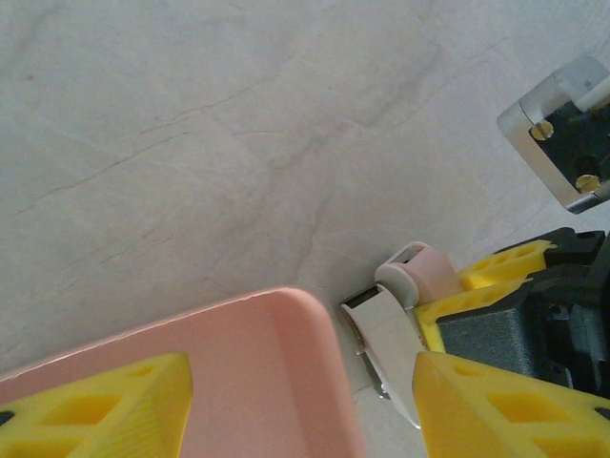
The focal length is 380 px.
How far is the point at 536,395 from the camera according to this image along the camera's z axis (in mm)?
69

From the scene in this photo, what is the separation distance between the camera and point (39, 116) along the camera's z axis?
14.0 centimetres

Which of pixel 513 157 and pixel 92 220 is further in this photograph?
pixel 513 157

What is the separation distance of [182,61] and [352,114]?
3.64 inches

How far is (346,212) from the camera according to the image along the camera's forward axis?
0.662ft

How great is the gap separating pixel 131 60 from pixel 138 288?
3.77 inches

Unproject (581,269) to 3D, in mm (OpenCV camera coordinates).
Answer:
(98, 14, 128)

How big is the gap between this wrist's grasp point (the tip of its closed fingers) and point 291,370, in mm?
87

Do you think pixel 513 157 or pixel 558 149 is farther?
pixel 513 157

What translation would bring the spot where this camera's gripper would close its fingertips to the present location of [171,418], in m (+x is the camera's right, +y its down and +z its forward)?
(-0.028, 0.005, -0.013)

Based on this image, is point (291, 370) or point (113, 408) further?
point (291, 370)

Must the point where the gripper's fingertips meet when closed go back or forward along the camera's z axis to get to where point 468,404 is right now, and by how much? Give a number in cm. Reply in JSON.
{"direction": "back", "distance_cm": 2.8}

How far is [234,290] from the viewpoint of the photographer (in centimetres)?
17.1

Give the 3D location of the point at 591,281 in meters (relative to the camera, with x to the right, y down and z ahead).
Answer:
(0.093, 0.016, 0.118)

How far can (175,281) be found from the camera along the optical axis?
0.522ft

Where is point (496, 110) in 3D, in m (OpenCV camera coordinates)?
(0.142, -0.087, 0.268)

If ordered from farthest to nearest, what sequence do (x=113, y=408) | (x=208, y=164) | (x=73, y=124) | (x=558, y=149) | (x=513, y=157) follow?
(x=513, y=157), (x=208, y=164), (x=73, y=124), (x=558, y=149), (x=113, y=408)

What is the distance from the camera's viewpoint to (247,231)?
175 millimetres

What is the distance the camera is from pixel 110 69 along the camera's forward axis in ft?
0.50

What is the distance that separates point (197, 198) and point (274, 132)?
0.170ft

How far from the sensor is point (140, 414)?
6.5 centimetres

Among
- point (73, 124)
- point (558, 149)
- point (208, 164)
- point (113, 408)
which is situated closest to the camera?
point (113, 408)

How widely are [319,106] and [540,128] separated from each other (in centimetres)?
11.3

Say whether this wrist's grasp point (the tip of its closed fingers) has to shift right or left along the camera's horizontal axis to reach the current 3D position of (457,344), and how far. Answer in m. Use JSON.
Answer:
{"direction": "right", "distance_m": 0.062}

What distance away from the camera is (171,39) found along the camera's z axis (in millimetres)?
165

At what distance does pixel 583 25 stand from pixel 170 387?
0.44 metres

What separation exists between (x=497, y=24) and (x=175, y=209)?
27.2 cm
